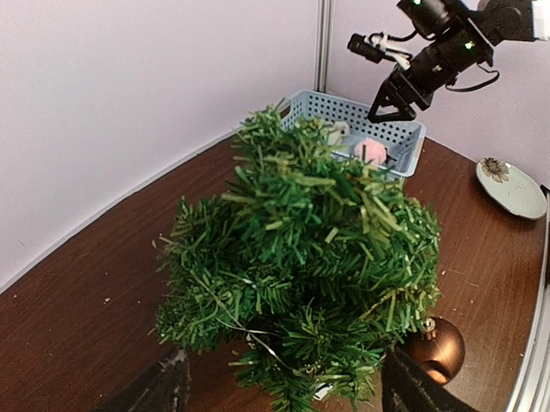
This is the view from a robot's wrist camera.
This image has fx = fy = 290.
1. If I stand where the camera is, which way do I move my hand to go from the ball @ (434, 348) to the tree @ (284, 387), right or left?
left
2. Suppose a detector swapped the horizontal pixel positions of the tree @ (284, 387) and the ball @ (434, 348), with x growing rightward. Would the x-value it gives the tree @ (284, 387) be too small or too large?
too large
